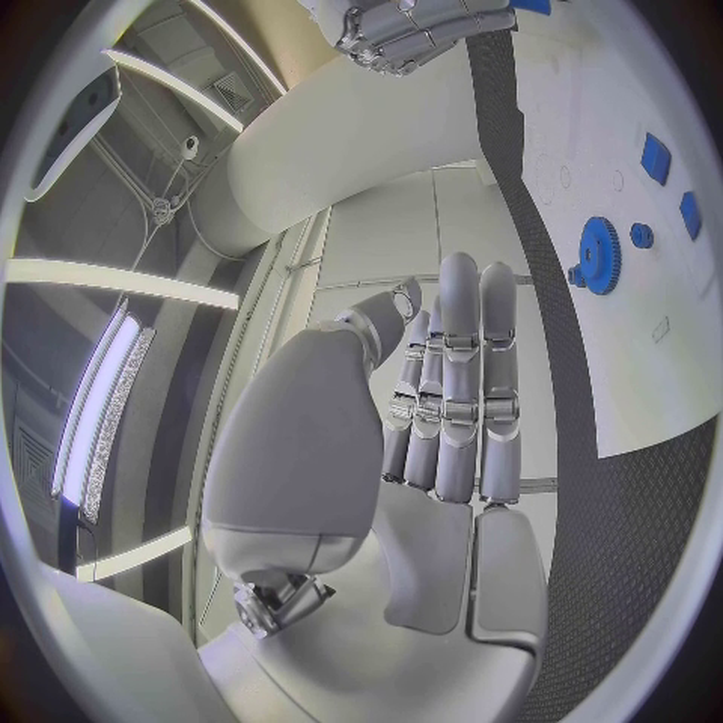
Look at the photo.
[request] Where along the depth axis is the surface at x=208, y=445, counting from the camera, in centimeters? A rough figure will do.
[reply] about 113cm
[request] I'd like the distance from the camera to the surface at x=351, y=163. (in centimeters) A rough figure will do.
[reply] about 100cm
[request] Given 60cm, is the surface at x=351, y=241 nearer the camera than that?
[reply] no
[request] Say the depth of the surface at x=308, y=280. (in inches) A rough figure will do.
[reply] about 66in
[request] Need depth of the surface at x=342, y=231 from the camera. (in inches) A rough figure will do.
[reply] about 56in
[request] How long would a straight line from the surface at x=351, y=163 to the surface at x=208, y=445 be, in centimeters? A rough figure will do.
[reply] about 173cm
